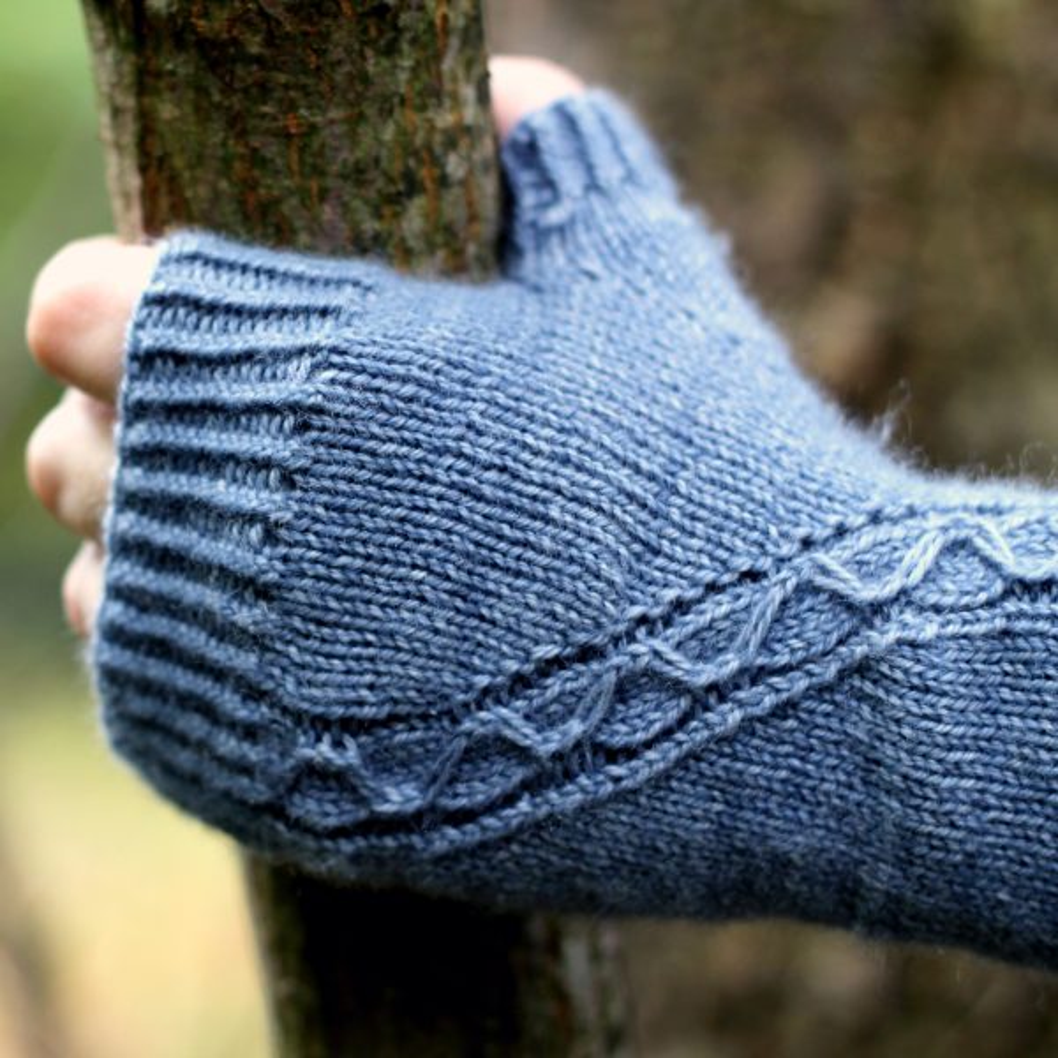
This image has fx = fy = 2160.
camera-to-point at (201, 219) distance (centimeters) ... 33.5
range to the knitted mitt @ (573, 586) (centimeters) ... 30.9
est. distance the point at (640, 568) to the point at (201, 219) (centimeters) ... 8.9
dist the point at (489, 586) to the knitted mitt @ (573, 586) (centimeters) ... 1.2
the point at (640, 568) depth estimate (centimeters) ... 31.1
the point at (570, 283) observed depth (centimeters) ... 33.7
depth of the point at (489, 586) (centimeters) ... 30.9
